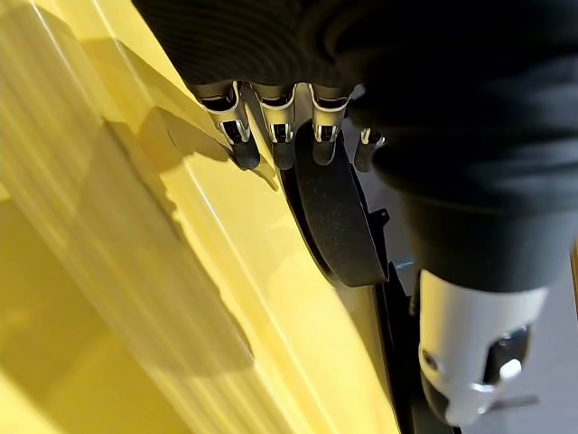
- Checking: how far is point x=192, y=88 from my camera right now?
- around 9.4 cm
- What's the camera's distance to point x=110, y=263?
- around 9.1 cm
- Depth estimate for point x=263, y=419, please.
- around 10.7 cm
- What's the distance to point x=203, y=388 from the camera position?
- around 10.2 cm
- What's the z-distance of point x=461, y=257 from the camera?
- around 5.9 cm
